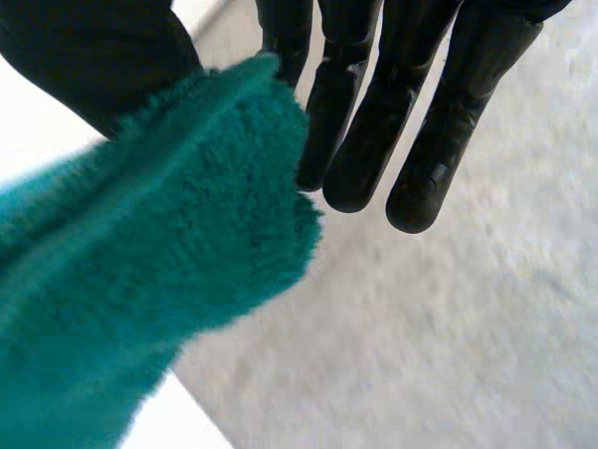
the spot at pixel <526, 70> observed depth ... 68.8 cm
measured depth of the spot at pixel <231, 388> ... 71.5 cm
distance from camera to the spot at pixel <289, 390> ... 68.7 cm
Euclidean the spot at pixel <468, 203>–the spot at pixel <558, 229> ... 13.9 cm
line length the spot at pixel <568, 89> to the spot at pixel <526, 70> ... 7.4 cm
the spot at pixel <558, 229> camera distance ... 62.4 cm
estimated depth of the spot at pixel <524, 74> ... 68.8 cm
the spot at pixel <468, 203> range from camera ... 66.9 cm
